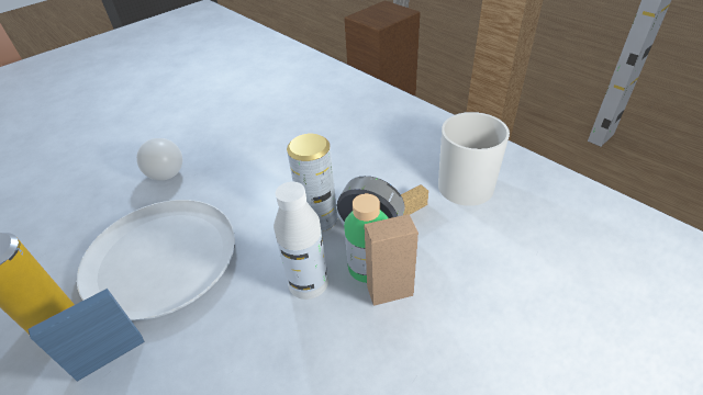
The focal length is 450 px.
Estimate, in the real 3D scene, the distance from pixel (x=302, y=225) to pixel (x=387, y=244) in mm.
89 mm
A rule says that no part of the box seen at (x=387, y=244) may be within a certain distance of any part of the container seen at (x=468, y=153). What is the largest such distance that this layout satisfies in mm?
149 mm
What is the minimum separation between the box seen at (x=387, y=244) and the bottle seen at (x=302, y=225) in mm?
49 mm
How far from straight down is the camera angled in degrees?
46°
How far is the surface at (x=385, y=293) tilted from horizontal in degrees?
90°
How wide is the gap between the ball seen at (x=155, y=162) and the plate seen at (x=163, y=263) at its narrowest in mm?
50 mm
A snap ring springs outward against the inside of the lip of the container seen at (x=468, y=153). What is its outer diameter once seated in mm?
81 mm
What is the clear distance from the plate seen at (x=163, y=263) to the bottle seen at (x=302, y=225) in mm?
79 mm
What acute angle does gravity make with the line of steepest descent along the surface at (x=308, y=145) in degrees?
90°
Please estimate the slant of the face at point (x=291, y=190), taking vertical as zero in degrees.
90°
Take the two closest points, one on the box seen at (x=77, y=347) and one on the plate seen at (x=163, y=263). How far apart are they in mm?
11 mm
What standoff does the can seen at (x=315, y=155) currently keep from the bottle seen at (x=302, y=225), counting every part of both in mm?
55 mm
